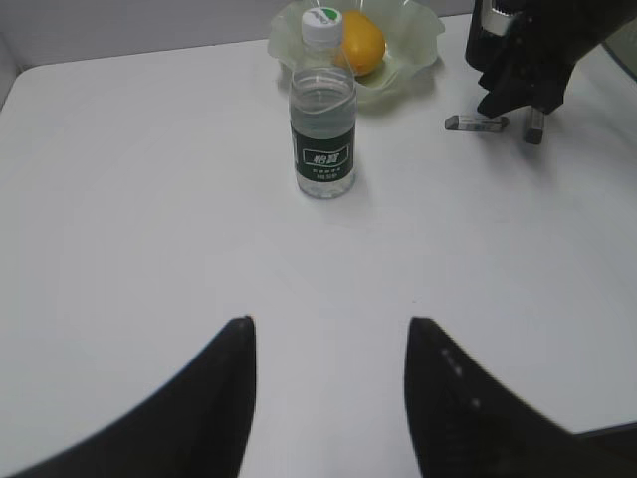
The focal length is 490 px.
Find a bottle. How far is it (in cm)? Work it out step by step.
Position in the image: (323, 87)
Endpoints: (290, 103), (355, 103)
Apparent size = 355 - 290 = 65 px
Actual size ≈ 5.6 cm
Distance = focal length * actual size / apparent size = 490 * 5.6 / 65 = 42.2 cm
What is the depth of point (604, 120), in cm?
54.3
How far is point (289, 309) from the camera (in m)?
0.400
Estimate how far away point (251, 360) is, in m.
0.111
